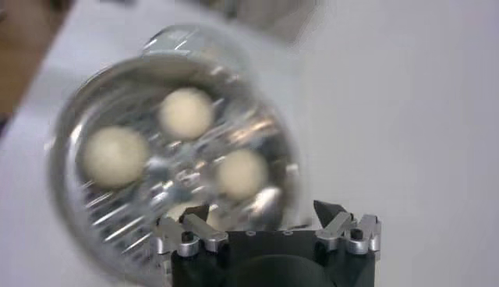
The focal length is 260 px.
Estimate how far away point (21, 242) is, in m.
0.37
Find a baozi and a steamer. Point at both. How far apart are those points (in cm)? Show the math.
Baozi: at (187, 111), depth ≈ 36.4 cm
Steamer: at (74, 109), depth ≈ 27.7 cm
Gap across the image ≈ 10.3 cm
Depth gap = 36.4 - 27.7 = 8.7 cm
Distance = sqrt(gap across the image^2 + depth gap^2) = sqrt(10.3^2 + 8.7^2) = 13.5 cm
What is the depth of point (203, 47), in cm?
67.7
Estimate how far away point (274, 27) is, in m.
0.94
